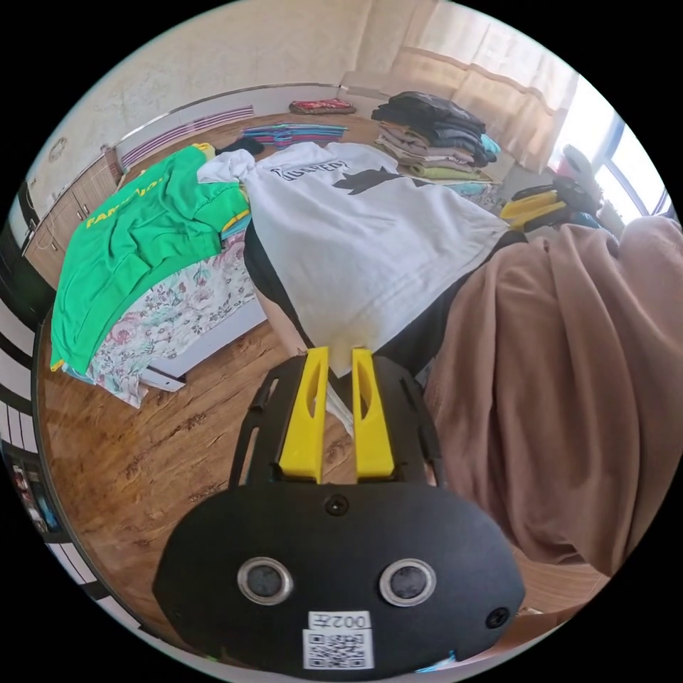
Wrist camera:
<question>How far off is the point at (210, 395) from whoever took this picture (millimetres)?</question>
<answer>879mm</answer>
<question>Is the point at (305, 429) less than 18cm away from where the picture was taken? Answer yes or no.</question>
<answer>yes</answer>
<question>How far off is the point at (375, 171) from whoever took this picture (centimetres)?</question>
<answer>45.4cm</answer>
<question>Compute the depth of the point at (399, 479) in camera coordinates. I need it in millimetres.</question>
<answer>57mm</answer>
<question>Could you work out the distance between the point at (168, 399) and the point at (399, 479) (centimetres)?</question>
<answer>128.4cm</answer>
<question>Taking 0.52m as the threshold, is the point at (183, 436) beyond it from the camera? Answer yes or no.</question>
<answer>yes</answer>
